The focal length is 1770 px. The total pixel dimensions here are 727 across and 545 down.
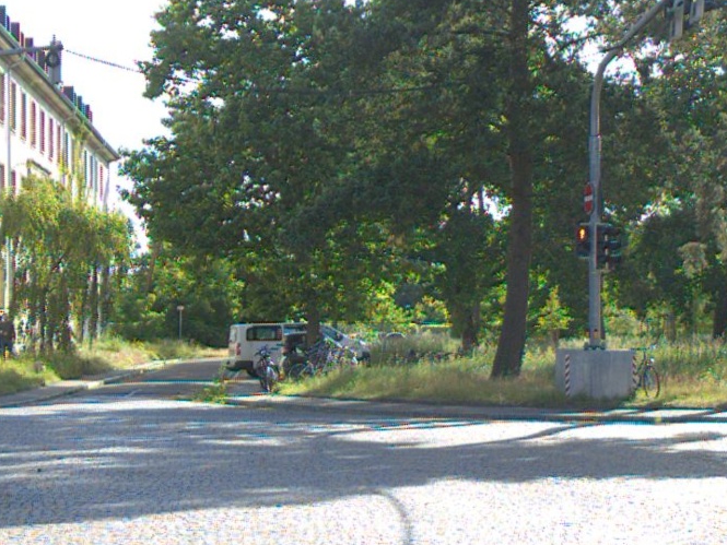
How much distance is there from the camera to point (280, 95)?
52803mm

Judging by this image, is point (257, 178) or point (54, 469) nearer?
point (54, 469)

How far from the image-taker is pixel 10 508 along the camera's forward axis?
1549 centimetres

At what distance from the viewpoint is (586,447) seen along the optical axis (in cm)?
2335

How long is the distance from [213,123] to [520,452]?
31.5m

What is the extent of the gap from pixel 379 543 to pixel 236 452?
9.77 m

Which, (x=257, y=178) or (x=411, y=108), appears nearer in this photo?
(x=411, y=108)

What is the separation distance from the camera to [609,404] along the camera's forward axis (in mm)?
34169

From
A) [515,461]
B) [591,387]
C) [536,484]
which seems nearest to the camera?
[536,484]

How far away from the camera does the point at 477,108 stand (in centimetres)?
3941

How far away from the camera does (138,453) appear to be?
22374 millimetres

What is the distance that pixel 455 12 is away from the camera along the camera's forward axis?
42.1 meters

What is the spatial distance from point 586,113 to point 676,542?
82.5 ft

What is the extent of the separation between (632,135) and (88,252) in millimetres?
31195

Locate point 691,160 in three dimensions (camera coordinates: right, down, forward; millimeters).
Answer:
(7136, -2338, 38526)

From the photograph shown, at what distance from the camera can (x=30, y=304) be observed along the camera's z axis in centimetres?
6490

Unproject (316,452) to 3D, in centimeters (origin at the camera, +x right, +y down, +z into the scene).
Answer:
(-60, 219, 2249)

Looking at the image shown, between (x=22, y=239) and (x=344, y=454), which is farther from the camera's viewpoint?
(x=22, y=239)

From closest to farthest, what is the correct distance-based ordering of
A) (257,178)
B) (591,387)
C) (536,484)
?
1. (536,484)
2. (591,387)
3. (257,178)

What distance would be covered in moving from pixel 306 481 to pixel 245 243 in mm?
38417

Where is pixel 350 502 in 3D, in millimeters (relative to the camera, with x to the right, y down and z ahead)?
(-119, 1952, 15581)

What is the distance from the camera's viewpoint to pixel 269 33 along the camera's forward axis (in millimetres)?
55923

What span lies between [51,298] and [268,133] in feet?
55.0
